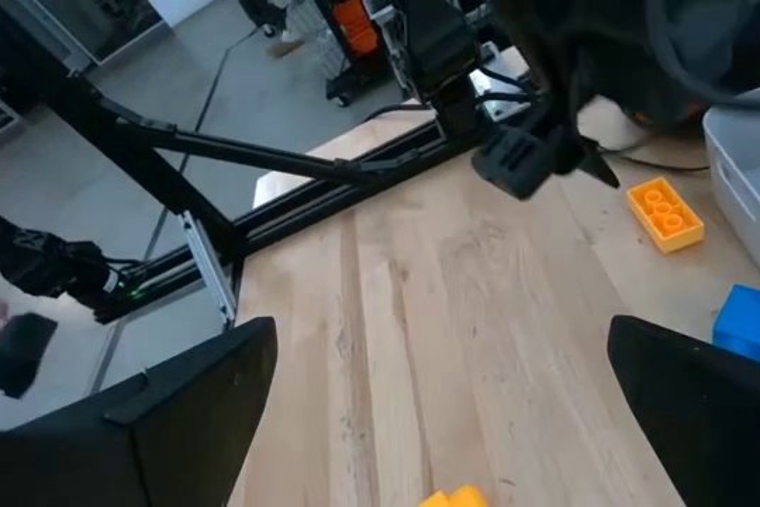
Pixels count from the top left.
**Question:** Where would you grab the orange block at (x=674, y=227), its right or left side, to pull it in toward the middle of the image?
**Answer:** Left

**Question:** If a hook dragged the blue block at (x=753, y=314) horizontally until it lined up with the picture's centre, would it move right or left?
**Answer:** Left

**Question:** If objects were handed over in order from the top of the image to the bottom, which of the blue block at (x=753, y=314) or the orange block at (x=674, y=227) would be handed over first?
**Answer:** The orange block

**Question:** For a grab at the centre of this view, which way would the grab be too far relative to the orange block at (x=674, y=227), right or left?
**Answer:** Left

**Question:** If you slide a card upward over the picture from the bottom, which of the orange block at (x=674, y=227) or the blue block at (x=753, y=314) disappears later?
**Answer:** The orange block

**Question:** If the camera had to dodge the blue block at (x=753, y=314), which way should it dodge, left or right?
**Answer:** Left

